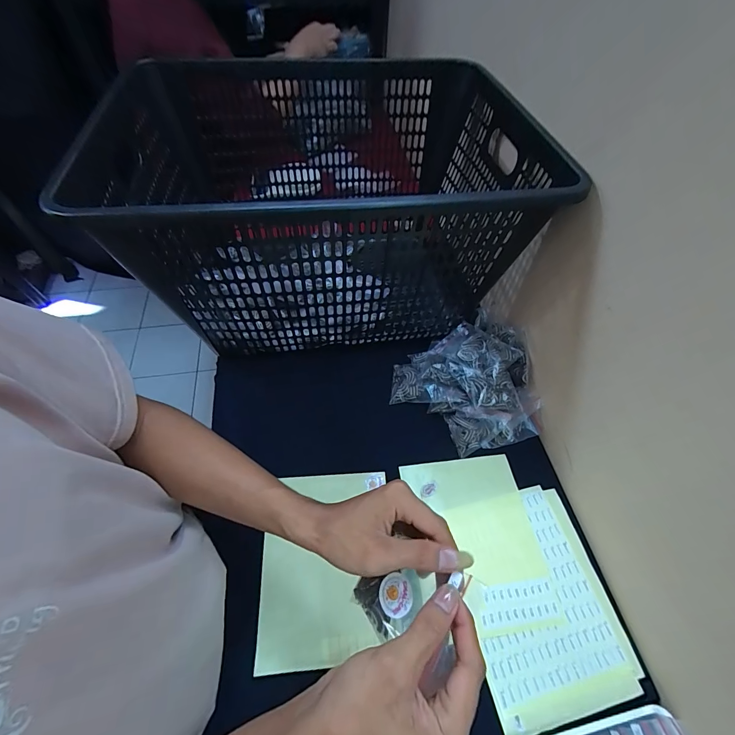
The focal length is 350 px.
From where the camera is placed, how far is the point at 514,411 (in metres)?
0.514

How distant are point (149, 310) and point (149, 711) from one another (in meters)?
1.958

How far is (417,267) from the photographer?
0.448m

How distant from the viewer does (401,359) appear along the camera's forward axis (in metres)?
0.618

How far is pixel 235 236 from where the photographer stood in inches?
13.83

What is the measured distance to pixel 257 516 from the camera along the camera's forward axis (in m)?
0.306

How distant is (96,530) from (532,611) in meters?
0.462

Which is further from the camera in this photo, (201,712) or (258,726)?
(201,712)

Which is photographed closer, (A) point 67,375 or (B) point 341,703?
(B) point 341,703

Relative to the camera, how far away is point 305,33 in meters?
0.938

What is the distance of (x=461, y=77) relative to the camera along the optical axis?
0.586 m

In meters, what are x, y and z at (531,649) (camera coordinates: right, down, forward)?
(0.189, 0.325, 0.398)

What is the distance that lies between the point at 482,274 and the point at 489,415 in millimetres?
205

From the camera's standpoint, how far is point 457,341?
22.87 inches

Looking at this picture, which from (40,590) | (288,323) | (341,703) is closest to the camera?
(40,590)

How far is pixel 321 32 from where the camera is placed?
903 millimetres

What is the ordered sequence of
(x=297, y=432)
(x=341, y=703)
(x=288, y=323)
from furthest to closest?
(x=297, y=432)
(x=288, y=323)
(x=341, y=703)

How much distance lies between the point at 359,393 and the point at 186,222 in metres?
0.393

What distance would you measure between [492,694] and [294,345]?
0.509m

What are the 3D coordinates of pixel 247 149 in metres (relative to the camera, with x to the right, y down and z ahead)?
(-0.228, -0.413, 0.656)

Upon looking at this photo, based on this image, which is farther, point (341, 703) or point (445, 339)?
point (445, 339)

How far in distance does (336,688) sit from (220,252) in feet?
1.246

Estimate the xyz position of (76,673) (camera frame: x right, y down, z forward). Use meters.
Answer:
(-0.153, 0.161, 0.182)
